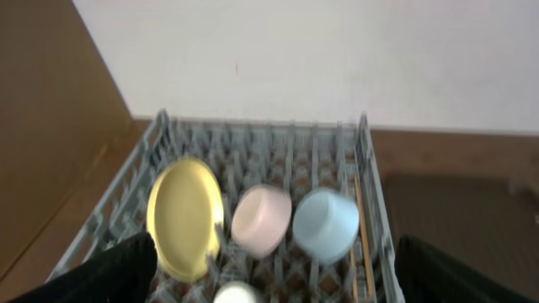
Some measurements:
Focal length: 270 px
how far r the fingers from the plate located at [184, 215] 384 millimetres.
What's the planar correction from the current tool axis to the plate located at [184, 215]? 143 millimetres left / 217 millimetres down.
